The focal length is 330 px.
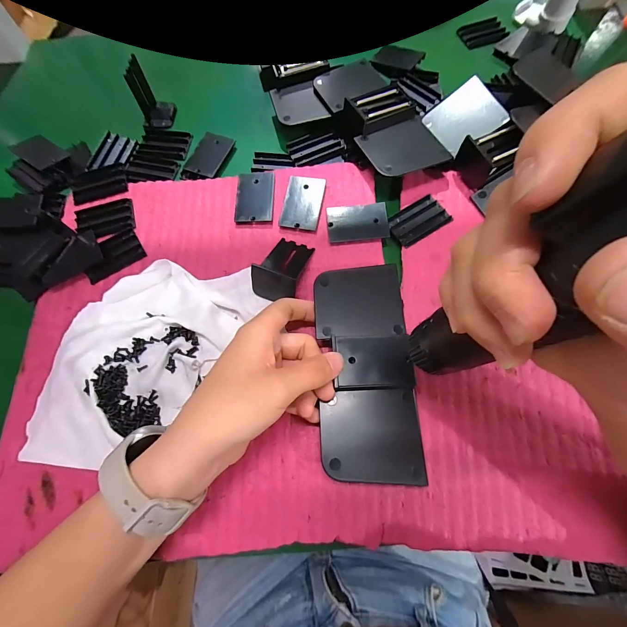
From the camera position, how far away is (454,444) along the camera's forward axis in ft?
0.80

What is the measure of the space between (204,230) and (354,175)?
6.09 inches

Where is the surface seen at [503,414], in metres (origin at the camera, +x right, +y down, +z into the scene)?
(0.144, 0.077, 0.251)

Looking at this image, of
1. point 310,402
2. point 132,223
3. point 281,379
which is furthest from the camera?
point 132,223

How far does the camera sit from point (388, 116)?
0.32 metres

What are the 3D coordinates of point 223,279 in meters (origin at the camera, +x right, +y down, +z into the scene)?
(-0.081, -0.031, 0.296)

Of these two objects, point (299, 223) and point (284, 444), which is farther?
point (299, 223)

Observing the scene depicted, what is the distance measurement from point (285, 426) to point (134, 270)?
19.6 cm

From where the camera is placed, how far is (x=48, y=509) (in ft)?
0.79

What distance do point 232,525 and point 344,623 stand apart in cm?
17.9

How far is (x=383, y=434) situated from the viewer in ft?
0.76

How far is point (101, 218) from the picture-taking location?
31.7 centimetres

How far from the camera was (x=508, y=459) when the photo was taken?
0.788 ft

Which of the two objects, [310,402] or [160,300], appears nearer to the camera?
[310,402]

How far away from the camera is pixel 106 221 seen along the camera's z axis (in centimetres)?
31.3

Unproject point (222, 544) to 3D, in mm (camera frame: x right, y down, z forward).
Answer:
(-64, 161, 230)

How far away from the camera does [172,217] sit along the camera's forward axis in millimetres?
322

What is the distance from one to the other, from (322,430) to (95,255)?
0.25m

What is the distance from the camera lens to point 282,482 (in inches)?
9.46

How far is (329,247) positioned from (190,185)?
0.519 feet

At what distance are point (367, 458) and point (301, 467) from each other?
0.05 meters

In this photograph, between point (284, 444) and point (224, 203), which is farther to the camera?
point (224, 203)

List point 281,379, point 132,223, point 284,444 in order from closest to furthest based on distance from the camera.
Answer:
1. point 281,379
2. point 284,444
3. point 132,223
